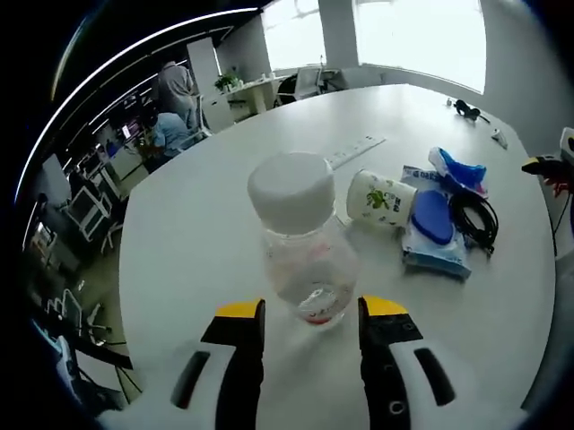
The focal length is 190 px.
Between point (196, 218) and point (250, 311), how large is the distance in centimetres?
30.8

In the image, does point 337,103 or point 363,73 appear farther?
point 363,73

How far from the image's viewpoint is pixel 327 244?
80 mm

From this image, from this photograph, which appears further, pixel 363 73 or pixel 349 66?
pixel 349 66

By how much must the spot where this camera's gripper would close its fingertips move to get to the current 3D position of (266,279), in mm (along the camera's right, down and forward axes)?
(-47, 25, 105)

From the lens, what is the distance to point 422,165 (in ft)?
1.156

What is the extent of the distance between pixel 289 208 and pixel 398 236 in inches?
8.99

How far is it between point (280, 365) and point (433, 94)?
1802mm

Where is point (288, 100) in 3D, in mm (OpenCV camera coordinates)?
(-222, -1512, 2047)

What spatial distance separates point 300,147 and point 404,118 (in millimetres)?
441

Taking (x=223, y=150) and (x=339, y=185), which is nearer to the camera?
(x=339, y=185)

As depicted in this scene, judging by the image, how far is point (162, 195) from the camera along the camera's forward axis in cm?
42.7

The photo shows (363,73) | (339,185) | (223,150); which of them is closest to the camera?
(339,185)

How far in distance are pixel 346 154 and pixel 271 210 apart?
38.6 centimetres

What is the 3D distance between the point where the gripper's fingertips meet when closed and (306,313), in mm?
22

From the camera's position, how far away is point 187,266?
257 mm

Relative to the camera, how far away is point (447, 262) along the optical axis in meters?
0.179

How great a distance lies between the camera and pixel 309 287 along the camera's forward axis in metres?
0.089

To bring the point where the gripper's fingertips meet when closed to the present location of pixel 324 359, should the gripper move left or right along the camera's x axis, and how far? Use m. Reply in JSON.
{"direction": "right", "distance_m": 0.021}

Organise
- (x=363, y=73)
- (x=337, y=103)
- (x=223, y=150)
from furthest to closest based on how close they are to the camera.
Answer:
1. (x=363, y=73)
2. (x=337, y=103)
3. (x=223, y=150)

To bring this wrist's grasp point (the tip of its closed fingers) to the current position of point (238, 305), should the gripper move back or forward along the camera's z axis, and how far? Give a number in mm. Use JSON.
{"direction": "back", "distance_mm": 28}

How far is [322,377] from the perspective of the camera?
0.143 metres

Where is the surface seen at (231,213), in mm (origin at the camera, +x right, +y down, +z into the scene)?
(-133, -12, 323)

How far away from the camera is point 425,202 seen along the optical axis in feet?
0.856

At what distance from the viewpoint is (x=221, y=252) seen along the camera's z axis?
268mm

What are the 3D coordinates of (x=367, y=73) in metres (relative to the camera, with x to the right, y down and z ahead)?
(0.512, -1.226, 1.174)

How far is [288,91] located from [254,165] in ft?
7.128
